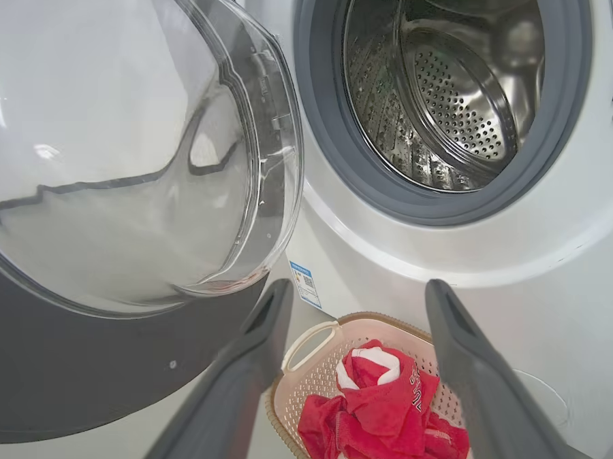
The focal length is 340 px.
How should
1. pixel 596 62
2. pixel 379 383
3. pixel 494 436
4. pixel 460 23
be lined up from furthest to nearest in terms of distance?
pixel 460 23 → pixel 379 383 → pixel 596 62 → pixel 494 436

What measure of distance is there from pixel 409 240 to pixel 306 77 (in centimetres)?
26.2

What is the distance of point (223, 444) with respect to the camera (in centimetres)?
5.9

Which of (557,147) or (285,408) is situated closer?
(557,147)

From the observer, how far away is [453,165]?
2.314 feet

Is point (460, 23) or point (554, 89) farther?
point (460, 23)

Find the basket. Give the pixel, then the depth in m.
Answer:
(304,341), 0.510 m

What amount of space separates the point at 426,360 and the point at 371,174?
303 mm

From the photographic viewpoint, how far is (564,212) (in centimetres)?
29.0

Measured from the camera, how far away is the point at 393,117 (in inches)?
28.73

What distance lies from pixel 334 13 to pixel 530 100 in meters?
0.399

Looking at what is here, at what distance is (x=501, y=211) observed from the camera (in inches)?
13.54

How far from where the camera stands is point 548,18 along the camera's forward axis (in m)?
0.242

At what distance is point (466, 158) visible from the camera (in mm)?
691

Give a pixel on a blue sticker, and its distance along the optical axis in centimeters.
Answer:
(304, 285), 74.2 centimeters

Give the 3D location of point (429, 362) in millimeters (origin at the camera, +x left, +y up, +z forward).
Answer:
(-192, -209, 485)

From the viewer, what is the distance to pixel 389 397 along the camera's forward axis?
37.5 cm

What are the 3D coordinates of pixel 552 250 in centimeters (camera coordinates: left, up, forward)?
(-24.8, -2.0, 30.6)

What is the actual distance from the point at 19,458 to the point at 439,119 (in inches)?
41.28
